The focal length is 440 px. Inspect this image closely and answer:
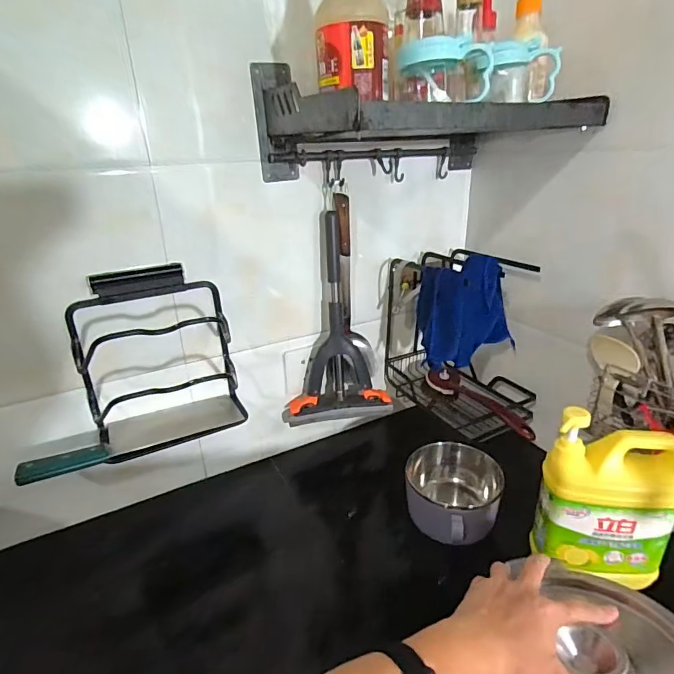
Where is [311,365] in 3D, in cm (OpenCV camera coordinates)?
(-4.7, 5.2, 80.5)

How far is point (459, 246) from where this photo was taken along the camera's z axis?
885 mm

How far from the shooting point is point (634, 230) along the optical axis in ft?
2.05

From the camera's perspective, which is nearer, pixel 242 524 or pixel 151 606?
pixel 151 606

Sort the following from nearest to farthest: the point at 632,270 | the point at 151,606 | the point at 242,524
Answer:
the point at 632,270, the point at 151,606, the point at 242,524

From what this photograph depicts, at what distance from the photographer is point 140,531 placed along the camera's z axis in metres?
0.73

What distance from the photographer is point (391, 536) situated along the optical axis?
989mm

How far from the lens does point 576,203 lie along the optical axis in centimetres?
69.1

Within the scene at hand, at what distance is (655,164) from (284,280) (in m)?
0.56

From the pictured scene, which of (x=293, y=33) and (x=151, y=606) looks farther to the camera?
(x=151, y=606)

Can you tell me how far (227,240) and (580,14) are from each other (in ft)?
1.93

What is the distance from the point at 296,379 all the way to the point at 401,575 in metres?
0.53

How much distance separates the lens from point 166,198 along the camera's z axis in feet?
2.00

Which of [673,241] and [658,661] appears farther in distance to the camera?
[673,241]

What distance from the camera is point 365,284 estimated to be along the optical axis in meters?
0.82

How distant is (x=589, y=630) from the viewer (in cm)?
38.3

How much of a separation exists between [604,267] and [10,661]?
101.1 cm

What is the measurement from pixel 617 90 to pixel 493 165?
0.21 m

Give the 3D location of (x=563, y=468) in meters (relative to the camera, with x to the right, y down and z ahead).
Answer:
(0.270, 0.157, 0.521)

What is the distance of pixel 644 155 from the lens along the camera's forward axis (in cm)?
58.7

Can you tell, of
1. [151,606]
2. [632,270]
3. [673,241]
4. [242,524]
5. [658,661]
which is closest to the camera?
[658,661]

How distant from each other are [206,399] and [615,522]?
1.943ft

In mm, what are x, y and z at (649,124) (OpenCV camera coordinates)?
(408, -278, 571)
